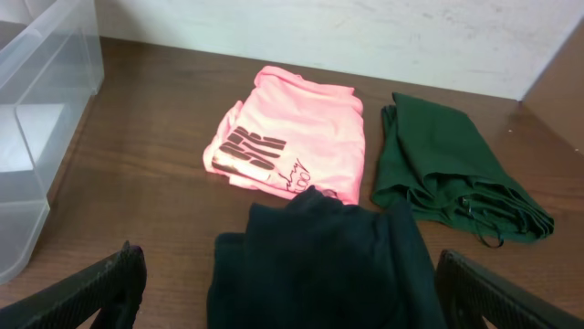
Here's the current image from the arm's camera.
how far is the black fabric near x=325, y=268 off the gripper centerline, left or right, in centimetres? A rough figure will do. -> Something like 3 cm right.
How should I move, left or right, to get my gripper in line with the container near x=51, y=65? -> I'm going with left.
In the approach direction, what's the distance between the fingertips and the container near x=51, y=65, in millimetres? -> 207 mm in the pointing direction.
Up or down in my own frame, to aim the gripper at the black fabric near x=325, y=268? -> Shift down.
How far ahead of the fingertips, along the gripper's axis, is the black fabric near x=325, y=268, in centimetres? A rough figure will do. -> 11 cm from the fingertips.
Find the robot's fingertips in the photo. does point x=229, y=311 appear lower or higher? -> Point x=229, y=311 is lower in the photo.
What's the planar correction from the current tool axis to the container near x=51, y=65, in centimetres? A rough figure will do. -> You'd move 22 cm left and 4 cm up.
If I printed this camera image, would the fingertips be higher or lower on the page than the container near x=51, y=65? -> The fingertips are lower in the camera image.
